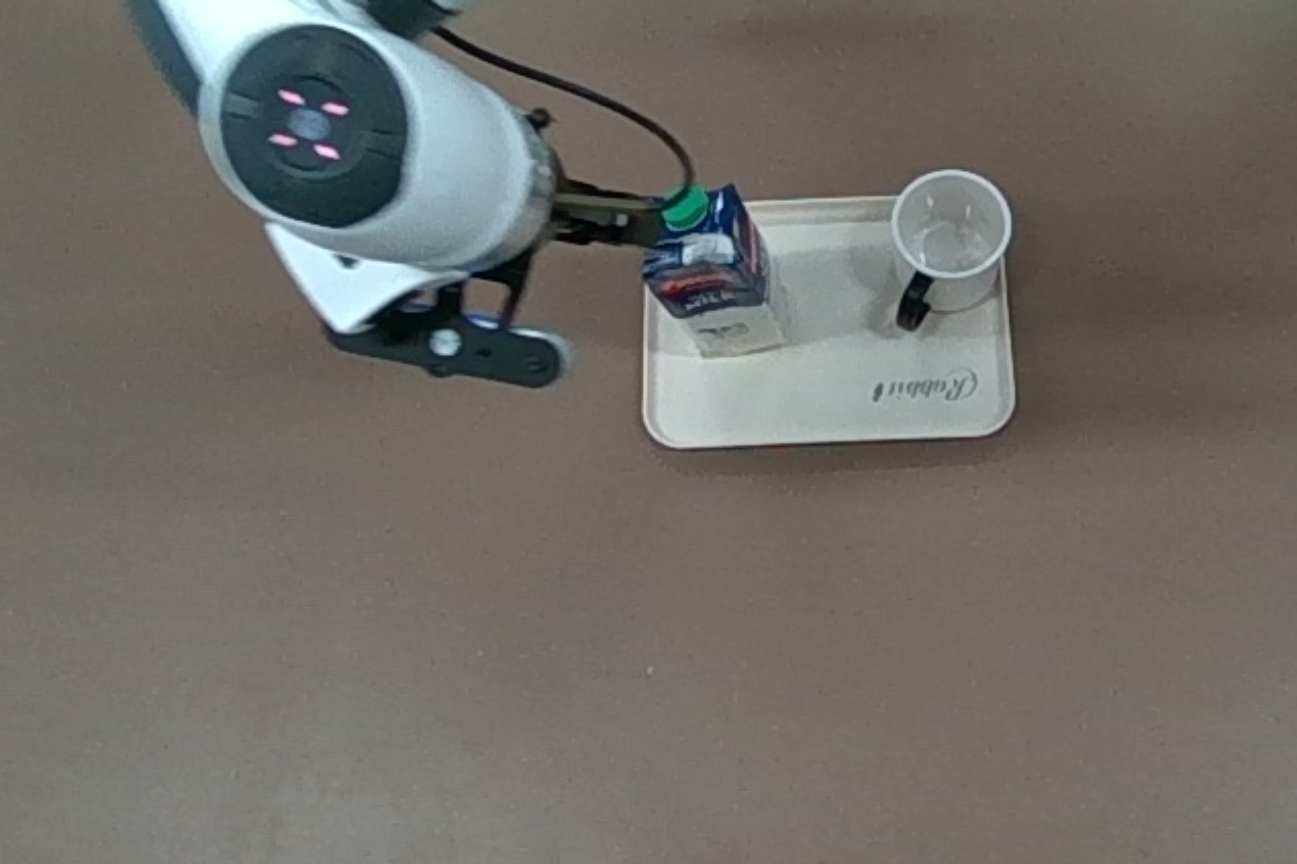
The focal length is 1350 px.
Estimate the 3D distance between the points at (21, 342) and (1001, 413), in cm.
83.8
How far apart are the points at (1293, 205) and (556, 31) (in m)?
0.68
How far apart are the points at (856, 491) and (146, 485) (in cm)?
58.4
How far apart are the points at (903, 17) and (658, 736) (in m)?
0.67
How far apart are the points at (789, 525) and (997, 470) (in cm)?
17.5
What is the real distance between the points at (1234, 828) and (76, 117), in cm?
116.0
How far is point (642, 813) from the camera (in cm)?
100.9
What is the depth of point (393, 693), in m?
1.04
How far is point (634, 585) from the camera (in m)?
1.07
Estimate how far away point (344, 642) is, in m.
1.06
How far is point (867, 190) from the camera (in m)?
1.18
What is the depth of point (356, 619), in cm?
106.4
